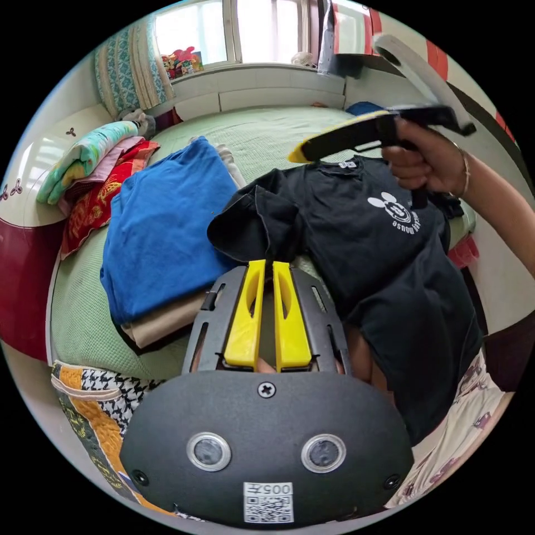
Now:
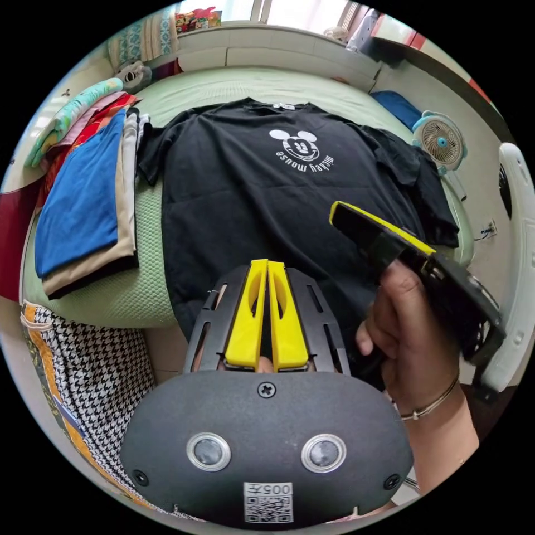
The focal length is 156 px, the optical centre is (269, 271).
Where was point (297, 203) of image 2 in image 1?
[380, 214]
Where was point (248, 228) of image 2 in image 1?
[366, 235]
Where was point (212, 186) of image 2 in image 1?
[325, 209]
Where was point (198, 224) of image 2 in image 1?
[333, 238]
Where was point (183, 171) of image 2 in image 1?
[292, 199]
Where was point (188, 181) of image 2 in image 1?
[303, 206]
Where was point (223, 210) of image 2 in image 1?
[344, 225]
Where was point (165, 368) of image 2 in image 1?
hidden
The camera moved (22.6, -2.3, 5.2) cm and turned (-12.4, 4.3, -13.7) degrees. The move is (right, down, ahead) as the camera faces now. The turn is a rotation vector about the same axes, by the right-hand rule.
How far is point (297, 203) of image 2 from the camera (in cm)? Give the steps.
Same point in image 1: (380, 214)
Lens distortion: too large to triangulate
Depth ≈ 23.7 cm
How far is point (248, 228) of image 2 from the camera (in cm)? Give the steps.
Same point in image 1: (366, 235)
Lens distortion: too large to triangulate
Depth ≈ 22.1 cm
